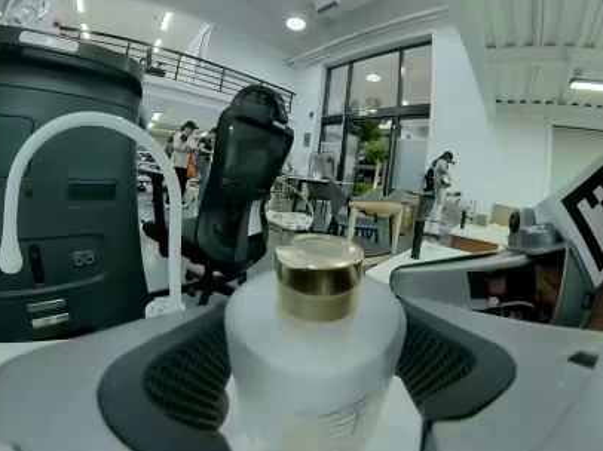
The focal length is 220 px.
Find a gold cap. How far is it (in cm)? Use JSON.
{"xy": [320, 270], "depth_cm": 6.0}
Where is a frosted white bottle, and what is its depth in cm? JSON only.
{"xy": [315, 336], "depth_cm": 6.3}
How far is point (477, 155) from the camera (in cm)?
373.3
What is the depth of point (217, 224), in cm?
89.2
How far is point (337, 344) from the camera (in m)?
0.061
